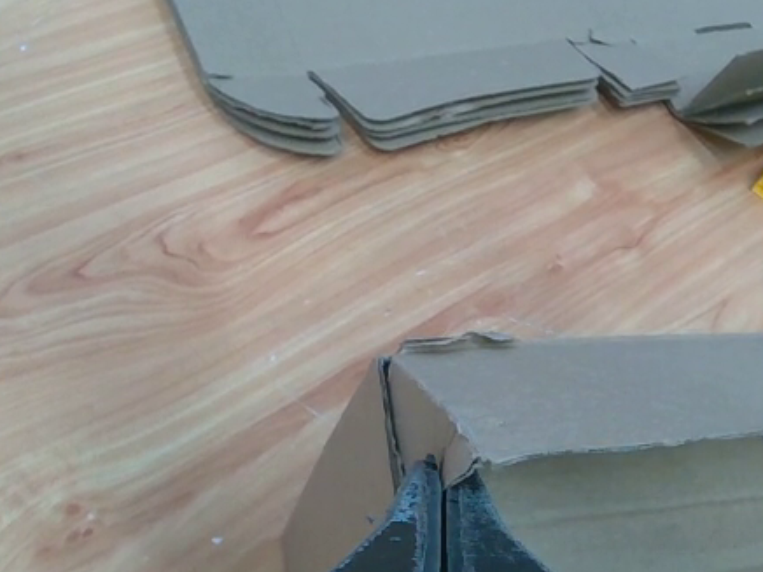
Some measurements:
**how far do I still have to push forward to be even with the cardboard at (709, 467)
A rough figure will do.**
3 cm

